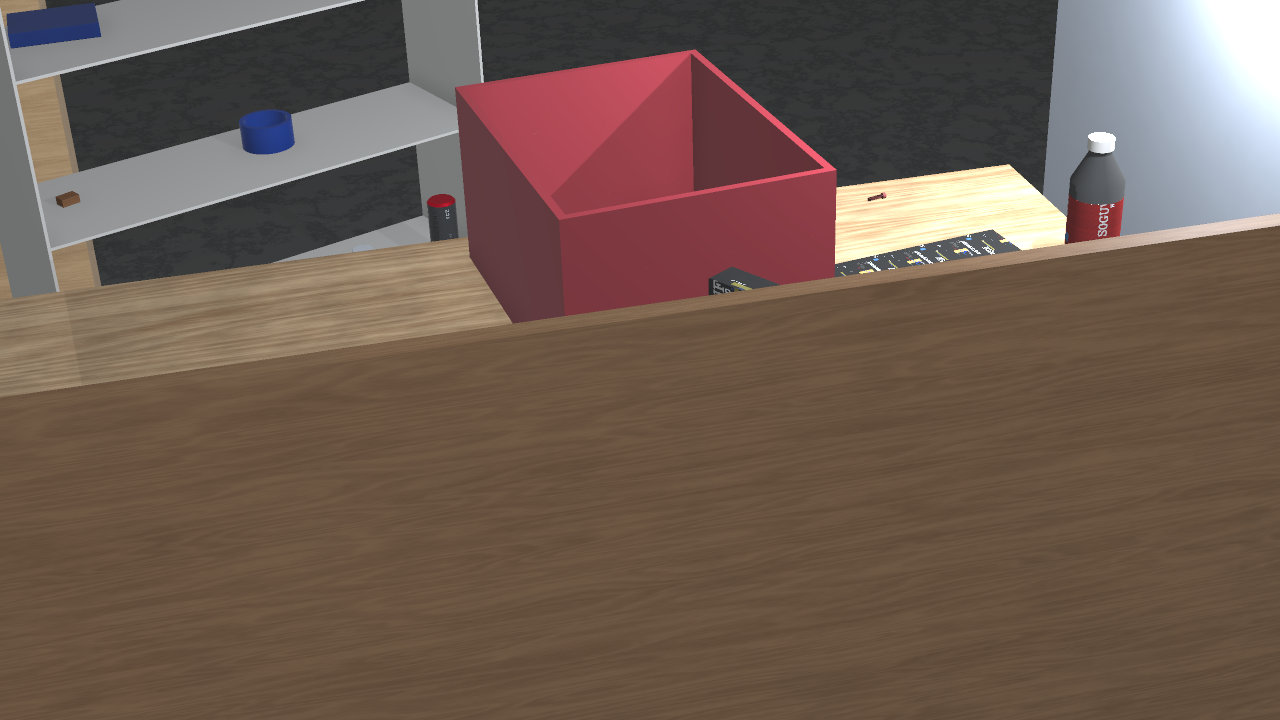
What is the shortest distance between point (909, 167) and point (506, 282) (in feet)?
8.408

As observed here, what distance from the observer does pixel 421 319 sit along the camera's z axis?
83.36 inches

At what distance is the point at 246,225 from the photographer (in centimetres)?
432.8

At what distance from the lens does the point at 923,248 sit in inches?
86.40

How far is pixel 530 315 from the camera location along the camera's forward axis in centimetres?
201.2

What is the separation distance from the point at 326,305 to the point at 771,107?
2.868 meters

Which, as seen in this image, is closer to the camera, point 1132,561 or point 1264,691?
point 1132,561

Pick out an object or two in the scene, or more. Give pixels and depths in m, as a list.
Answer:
- bottle [1095, 193]: 2.080 m

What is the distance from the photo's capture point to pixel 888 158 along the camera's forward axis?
454.7cm

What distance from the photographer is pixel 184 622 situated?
135.8cm

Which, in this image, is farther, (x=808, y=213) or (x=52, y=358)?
(x=52, y=358)

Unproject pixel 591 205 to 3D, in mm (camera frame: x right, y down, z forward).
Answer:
(-60, -190, 2270)

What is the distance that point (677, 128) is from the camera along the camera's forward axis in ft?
7.423

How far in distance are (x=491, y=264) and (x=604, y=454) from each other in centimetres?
80.4

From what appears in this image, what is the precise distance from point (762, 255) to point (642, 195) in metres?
0.401

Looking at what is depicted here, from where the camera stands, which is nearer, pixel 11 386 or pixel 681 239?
pixel 681 239

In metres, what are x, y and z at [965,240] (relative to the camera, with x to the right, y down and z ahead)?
(0.389, -0.143, 2.210)

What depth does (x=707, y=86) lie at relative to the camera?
7.185 feet
